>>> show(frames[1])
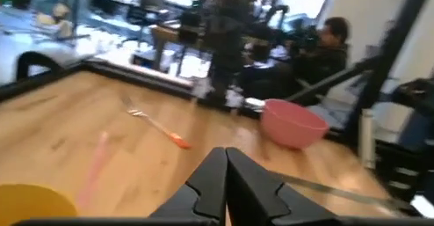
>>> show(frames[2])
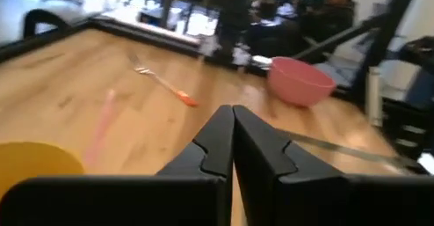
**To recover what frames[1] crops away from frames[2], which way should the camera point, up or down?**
down

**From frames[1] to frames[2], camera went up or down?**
down

